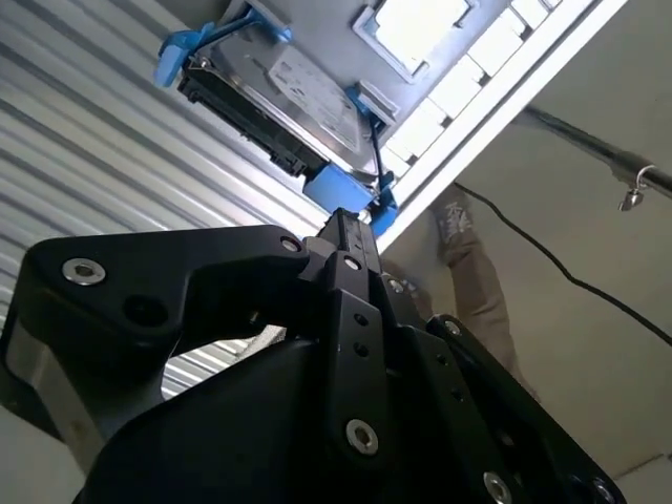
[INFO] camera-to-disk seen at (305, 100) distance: 0.208 m
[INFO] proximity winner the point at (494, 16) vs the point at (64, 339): the point at (64, 339)
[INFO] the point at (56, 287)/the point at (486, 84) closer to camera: the point at (56, 287)
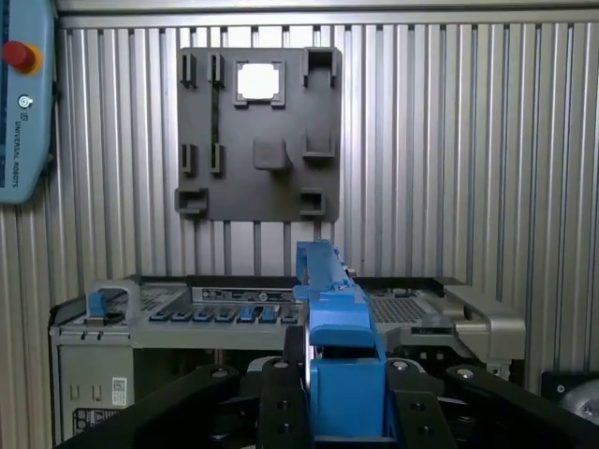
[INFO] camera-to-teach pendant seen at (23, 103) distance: 0.438 m
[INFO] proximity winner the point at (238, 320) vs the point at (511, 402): the point at (511, 402)
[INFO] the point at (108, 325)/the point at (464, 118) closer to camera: the point at (108, 325)
